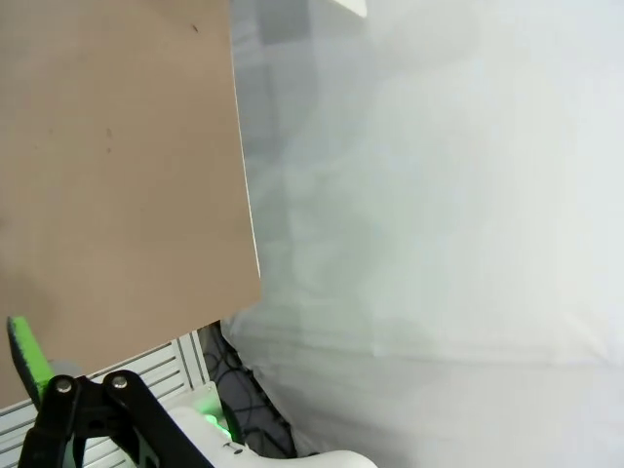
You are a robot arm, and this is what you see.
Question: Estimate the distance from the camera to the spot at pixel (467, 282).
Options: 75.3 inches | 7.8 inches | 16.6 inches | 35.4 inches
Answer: 16.6 inches

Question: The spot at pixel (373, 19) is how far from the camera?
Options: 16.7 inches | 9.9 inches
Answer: 16.7 inches

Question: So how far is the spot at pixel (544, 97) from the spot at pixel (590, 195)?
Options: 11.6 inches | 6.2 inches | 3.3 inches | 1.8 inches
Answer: 6.2 inches

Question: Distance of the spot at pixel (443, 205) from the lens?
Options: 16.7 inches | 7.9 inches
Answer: 16.7 inches

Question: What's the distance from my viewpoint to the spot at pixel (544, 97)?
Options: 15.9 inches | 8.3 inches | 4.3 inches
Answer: 15.9 inches

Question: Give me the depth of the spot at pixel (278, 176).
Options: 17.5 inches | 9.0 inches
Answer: 17.5 inches

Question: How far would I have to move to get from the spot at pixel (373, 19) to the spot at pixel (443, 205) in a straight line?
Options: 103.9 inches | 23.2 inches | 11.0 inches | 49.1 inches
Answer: 11.0 inches

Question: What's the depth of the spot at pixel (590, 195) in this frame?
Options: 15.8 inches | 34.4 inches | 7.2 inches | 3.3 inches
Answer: 15.8 inches

